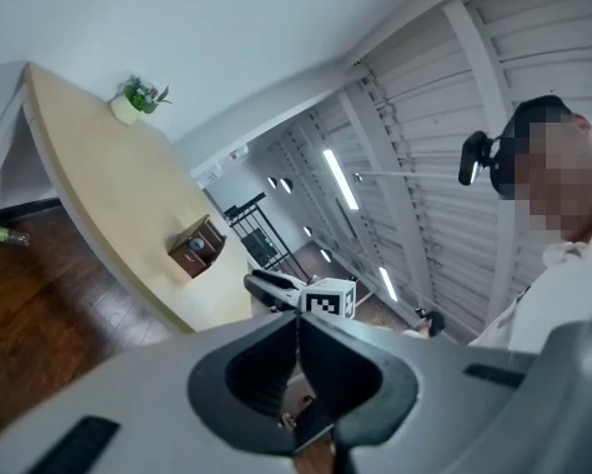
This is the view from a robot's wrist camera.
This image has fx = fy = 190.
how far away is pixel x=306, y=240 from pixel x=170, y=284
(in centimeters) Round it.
~443 cm
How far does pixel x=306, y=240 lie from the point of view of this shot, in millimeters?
~4788 mm
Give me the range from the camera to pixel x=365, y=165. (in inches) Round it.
~116 in
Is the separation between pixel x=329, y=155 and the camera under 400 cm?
yep
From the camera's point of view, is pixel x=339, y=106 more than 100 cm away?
yep
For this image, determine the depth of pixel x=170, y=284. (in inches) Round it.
~16 in
